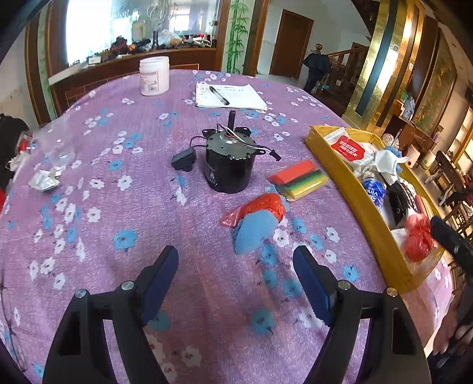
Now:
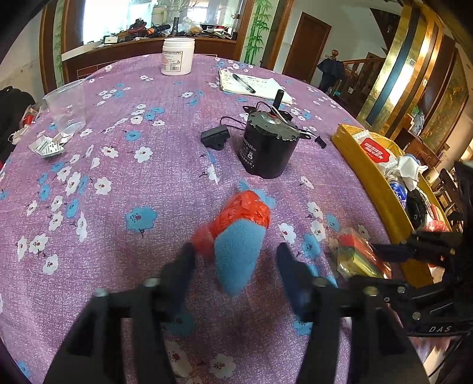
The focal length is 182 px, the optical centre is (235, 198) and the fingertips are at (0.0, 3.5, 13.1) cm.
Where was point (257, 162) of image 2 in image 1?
[219, 181]
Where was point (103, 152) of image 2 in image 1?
[91, 185]
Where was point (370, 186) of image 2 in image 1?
[343, 186]
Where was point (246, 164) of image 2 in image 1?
[210, 183]
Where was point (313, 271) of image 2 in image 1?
[272, 276]
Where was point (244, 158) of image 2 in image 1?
[208, 177]
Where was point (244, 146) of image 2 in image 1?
[206, 167]
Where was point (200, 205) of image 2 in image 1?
[172, 225]
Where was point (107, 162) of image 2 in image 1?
[96, 193]
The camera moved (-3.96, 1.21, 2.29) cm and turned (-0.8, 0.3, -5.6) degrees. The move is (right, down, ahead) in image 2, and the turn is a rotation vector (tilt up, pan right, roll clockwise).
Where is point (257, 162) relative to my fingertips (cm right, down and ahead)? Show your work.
Same point in image 1: (219, 181)
Lens distortion: small
Corrected for the turn = (219, 181) rotated by (0.8, -0.3, 5.6) degrees = (220, 177)
Disparity in x = 220 - 257 = -37 px
Pixels from centre = 220 - 235 = -15 px
Depth = (focal length · move right - pixels from centre · move ahead) / disparity = (182 · (-3.96) - (-15) · 2.29) / (-37) = (-720.72 - (-34.35)) / (-37) = -686.37 / (-37) = 18.6 cm
Right of the camera = (x - centre x) · depth / focal length = (257 - 235) · 18.6 / 182 = 2.2 cm
Down from the camera = (y - centre y) · depth / focal length = (162 - 198) · 18.6 / 182 = -3.7 cm
Offset = (right, down, depth) - fingertips = (2.2, -3.7, 18.6) - (0.0, 3.5, 13.1) = (2.2, -7.2, 5.5) cm
Between the fingers? no
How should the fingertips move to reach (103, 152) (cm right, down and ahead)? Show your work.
Same point in image 1: (91, 185)
Lens distortion: too large to triangulate
Depth ≈ 15.8 cm
Right of the camera ≈ -14.7 cm
Down from the camera ≈ -5.1 cm
Offset = (right, down, depth) - fingertips = (-14.7, -5.1, 15.8) - (0.0, 3.5, 13.1) = (-14.7, -8.6, 2.7) cm
Between the fingers? no
